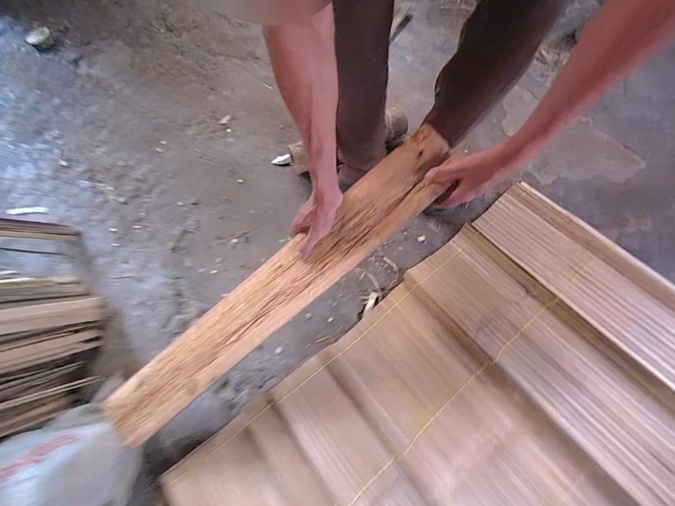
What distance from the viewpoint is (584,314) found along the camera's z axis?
666mm

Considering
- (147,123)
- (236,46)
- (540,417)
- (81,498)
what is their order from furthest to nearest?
1. (236,46)
2. (147,123)
3. (540,417)
4. (81,498)

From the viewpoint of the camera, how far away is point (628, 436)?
1.873 feet

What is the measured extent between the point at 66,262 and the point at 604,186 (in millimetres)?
1491

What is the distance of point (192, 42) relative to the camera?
40.78 inches

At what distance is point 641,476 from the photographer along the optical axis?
0.538m

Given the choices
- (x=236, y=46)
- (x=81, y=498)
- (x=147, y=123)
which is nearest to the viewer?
(x=81, y=498)

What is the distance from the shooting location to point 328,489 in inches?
21.91

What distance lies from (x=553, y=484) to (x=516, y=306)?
336mm

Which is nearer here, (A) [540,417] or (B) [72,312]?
(A) [540,417]

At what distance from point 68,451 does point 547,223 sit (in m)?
1.104

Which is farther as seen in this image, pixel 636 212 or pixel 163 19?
pixel 163 19

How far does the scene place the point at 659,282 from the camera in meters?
0.660

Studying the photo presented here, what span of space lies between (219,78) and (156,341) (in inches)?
34.39

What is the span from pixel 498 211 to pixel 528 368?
15.30 inches

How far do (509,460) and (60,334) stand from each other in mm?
992

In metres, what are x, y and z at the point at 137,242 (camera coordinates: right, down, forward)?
(-0.550, -0.030, 0.799)

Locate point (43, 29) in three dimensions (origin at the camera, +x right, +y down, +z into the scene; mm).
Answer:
(-1093, -831, 1078)

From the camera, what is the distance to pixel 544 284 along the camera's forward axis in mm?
682

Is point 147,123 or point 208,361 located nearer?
point 208,361

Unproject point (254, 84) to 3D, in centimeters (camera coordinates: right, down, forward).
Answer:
(-28.2, -57.3, 98.4)

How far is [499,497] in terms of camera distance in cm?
54.3

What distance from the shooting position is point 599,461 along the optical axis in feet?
1.815
